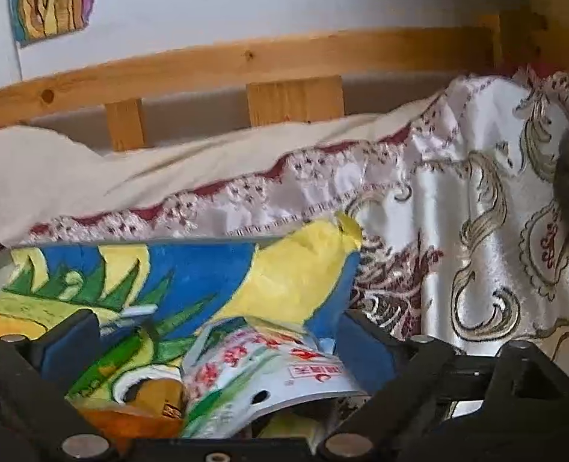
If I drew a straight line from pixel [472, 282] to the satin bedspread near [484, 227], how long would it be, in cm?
5cm

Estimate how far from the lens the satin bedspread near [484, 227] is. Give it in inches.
11in

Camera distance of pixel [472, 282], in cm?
26cm

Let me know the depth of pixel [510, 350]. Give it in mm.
88mm

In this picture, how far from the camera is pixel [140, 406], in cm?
24cm

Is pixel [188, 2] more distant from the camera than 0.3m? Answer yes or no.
yes

